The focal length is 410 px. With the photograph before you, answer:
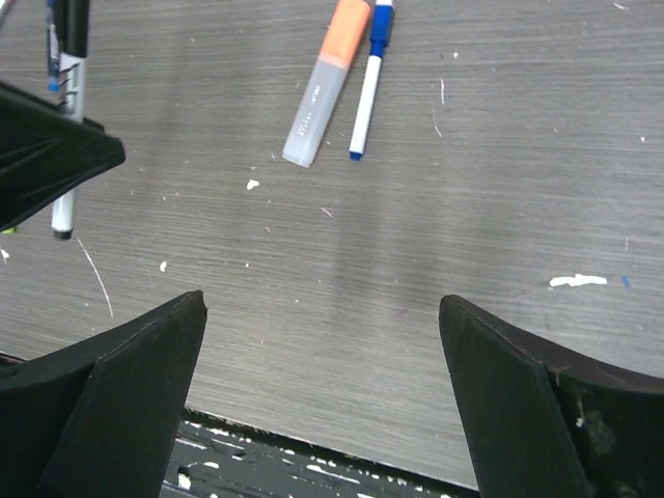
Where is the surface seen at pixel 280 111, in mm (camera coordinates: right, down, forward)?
(-35, -108, 309)

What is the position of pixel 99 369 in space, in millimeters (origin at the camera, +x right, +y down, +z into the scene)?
(-46, 23, 81)

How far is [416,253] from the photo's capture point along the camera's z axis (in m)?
0.282

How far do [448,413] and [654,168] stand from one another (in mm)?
199

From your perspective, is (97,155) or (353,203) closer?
(97,155)

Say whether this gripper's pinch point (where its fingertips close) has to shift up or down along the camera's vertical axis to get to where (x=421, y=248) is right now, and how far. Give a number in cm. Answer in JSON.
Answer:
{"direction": "up", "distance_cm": 2.1}

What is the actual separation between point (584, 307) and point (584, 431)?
8.72 inches

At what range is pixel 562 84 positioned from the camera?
25.3 cm

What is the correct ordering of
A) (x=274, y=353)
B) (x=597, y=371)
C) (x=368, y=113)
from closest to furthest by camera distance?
(x=597, y=371) → (x=368, y=113) → (x=274, y=353)

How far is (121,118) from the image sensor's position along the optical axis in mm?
353

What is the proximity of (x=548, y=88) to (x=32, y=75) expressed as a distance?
44.1 cm

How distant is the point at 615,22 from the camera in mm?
244

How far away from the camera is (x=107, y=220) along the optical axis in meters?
0.361

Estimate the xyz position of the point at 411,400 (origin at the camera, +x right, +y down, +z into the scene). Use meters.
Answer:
(0.060, 0.104, 0.287)

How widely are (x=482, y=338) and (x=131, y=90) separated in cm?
35.9

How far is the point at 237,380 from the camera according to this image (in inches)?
12.88

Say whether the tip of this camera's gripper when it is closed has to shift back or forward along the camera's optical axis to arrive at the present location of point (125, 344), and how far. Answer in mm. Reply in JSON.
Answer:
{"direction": "back", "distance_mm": 56}

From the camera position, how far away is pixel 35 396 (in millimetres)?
64

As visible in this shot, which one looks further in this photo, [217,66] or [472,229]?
[217,66]

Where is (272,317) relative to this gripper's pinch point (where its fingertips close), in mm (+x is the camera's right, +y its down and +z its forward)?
(-40, 32, 167)

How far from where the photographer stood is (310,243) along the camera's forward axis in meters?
0.305

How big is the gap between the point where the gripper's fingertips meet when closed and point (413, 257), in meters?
0.148

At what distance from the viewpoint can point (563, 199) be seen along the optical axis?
0.255m

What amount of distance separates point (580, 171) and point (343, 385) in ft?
0.700

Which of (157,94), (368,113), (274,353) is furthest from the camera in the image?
(157,94)

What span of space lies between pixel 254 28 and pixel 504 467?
0.328 metres

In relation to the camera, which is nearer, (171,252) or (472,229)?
(472,229)
